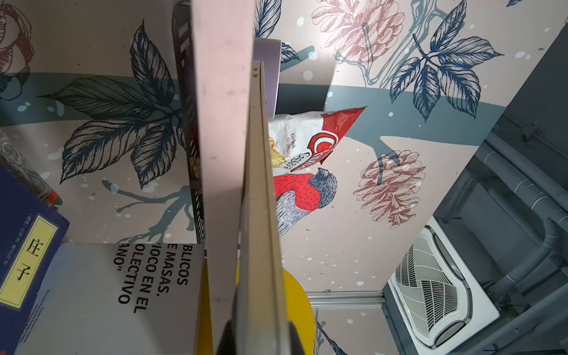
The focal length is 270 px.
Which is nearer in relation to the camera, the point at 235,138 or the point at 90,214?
the point at 235,138

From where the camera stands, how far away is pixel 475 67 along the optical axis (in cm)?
49.8

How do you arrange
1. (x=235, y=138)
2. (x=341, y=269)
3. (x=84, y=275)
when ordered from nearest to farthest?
(x=235, y=138) → (x=84, y=275) → (x=341, y=269)

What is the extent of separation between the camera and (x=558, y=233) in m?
1.523

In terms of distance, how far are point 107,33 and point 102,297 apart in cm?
36.7

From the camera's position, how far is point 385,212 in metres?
0.708

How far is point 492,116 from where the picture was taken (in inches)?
22.09

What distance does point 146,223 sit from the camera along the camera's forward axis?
664 mm

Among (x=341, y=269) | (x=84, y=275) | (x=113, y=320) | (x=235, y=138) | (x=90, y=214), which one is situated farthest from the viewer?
(x=341, y=269)

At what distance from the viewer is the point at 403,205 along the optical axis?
69.9 cm

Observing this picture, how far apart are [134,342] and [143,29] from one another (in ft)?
1.373

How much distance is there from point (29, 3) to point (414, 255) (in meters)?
2.636

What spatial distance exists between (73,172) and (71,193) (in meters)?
0.067

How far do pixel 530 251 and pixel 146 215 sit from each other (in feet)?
7.089

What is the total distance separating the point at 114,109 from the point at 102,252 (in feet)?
0.795

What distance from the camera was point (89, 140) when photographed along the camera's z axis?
50.2cm

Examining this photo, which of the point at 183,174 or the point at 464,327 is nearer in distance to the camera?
the point at 183,174

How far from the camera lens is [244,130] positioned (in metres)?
0.074

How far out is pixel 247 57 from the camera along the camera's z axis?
6.2 centimetres

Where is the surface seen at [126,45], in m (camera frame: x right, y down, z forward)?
(-0.252, -0.197, 0.411)

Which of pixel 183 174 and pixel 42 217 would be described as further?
pixel 183 174

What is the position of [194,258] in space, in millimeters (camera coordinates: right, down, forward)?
(-145, 121, 417)

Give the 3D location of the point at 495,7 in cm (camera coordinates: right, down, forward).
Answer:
(32.1, -24.3, 44.1)
